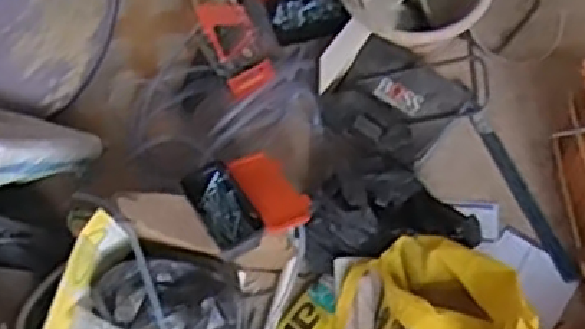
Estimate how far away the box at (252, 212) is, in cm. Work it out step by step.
Edge pixels: (203, 223), (286, 176)
Actual size ≈ 14.6 cm
Apparent size = √((286 - 203)² + (223 - 176)²) = 95 px
Focal length ≈ 860 px
Distance = focal length · actual size / apparent size = 860 · 14.6 / 95 = 132.2 cm
